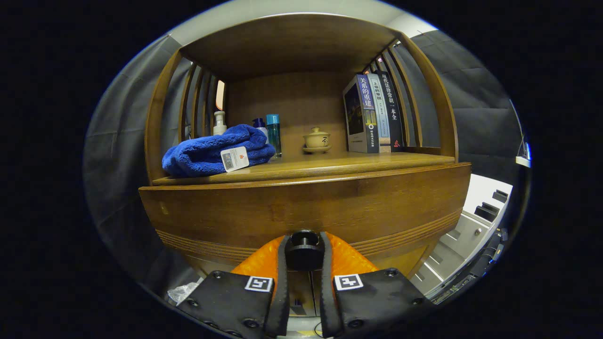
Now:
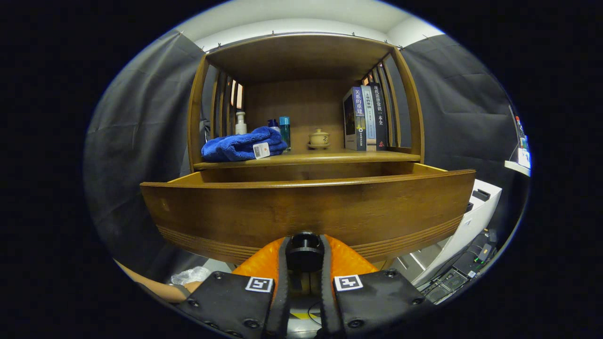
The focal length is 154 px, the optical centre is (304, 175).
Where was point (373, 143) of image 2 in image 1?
[387, 143]
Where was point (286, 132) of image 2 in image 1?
[275, 133]
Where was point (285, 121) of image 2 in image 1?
[274, 120]
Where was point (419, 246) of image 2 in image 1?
moved
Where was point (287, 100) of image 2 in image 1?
[276, 96]
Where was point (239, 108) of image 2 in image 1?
[219, 108]
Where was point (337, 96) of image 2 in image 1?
[335, 90]
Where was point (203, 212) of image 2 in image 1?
moved
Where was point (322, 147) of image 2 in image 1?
[322, 151]
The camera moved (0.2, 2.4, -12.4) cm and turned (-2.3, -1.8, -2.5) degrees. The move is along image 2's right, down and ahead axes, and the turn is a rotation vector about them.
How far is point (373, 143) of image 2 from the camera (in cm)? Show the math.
Same point in image 1: (387, 143)
Lens distortion: too large to triangulate
Depth: about 45.1 cm
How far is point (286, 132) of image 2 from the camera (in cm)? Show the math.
Same point in image 1: (275, 133)
Lens distortion: too large to triangulate
Depth: about 55.4 cm
